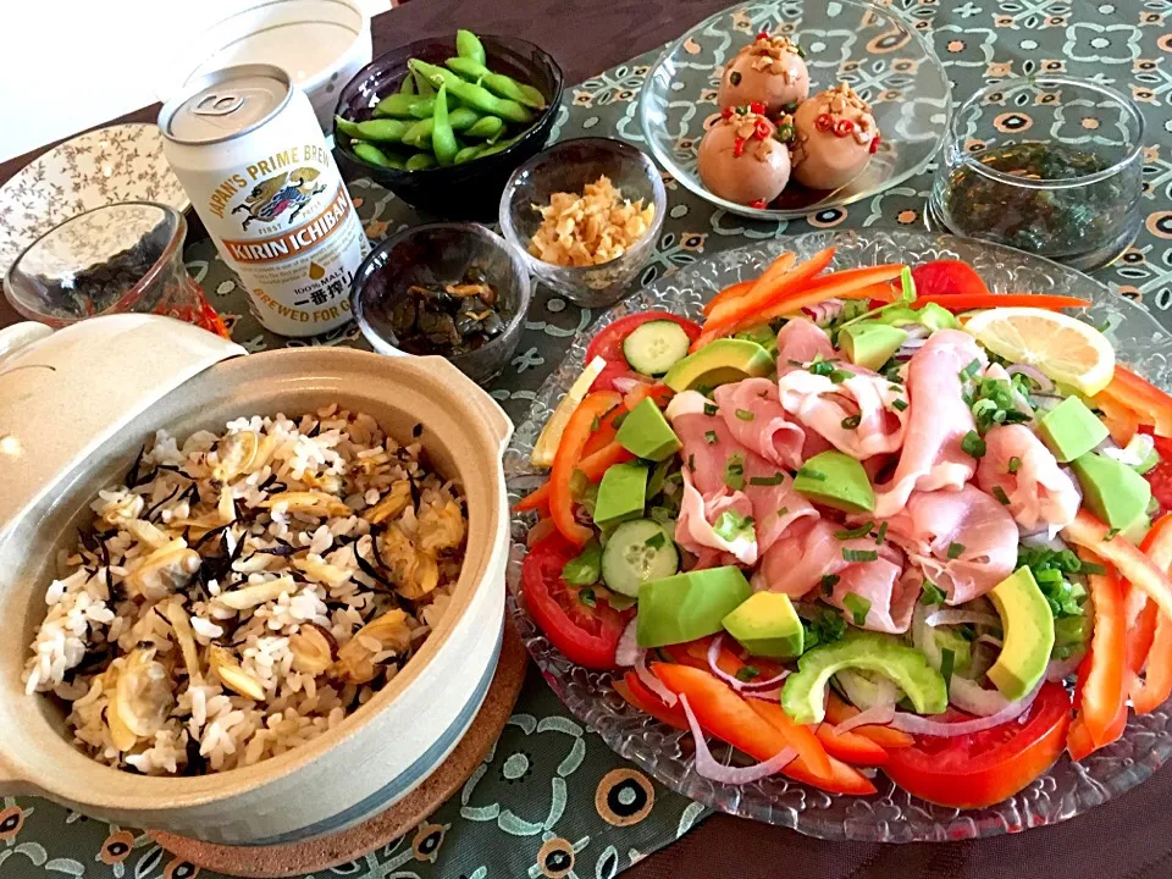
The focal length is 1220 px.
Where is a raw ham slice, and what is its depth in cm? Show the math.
Position in the image: (933, 423)
Edge pixels: (891, 515), (957, 330)
Size in the image = sqrt((957 - 891)^2 + (515 - 330)^2) = 196 px
Real size ≈ 7.0 cm
Depth = focal length * real size / size in the image = 1220 * 7.0 / 196 = 43.6 cm
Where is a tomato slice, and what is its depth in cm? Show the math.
Position in the image: (985, 757)
Edge pixels: (900, 786), (1068, 725)
Size in the image = sqrt((1068 - 900)^2 + (786 - 725)^2) = 179 px
Real size ≈ 5.9 cm
Depth = focal length * real size / size in the image = 1220 * 5.9 / 179 = 40.2 cm
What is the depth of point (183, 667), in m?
0.424
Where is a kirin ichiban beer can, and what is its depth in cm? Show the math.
Position in the image: (269, 194)
Edge pixels: (210, 75), (330, 329)
Size in the image = sqrt((330 - 210)^2 + (329 - 75)^2) = 281 px
Real size ≈ 12.0 cm
Depth = focal length * real size / size in the image = 1220 * 12.0 / 281 = 52.1 cm
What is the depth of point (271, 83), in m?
0.518
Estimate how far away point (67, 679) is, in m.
0.418
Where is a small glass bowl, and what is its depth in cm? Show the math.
Position in the image: (1044, 169)
Edge pixels: (941, 161), (1142, 176)
Size in the image = sqrt((1142 - 941)^2 + (176 - 161)^2) = 202 px
Real size ≈ 9.2 cm
Depth = focal length * real size / size in the image = 1220 * 9.2 / 202 = 55.6 cm
